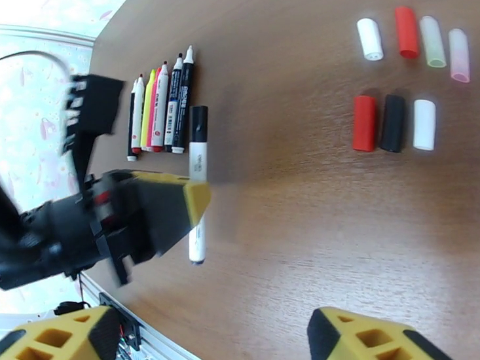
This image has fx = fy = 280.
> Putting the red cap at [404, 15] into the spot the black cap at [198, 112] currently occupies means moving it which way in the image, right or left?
left
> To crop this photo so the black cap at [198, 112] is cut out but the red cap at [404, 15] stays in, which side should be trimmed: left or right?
left
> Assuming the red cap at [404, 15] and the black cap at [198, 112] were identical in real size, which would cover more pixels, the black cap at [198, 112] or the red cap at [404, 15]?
the red cap
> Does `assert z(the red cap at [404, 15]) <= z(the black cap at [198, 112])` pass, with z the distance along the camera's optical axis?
yes
